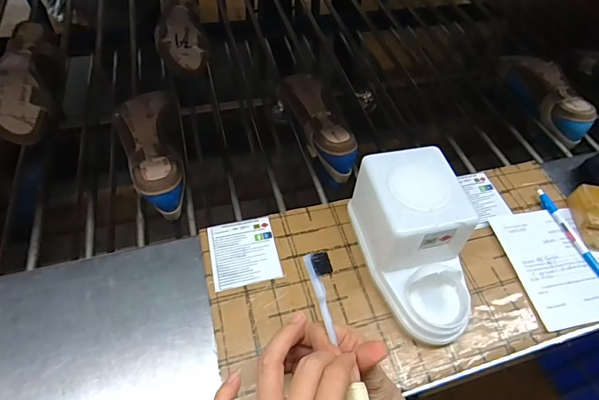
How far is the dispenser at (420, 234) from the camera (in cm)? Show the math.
Endpoints: (381, 153), (451, 342)
True size: about 22.0 cm
Size in the image = sqrt((451 - 381)^2 + (342 - 153)^2) = 202 px
Focal length: about 400 px
Depth = focal length * true size / size in the image = 400 * 22.0 / 202 = 43.6 cm
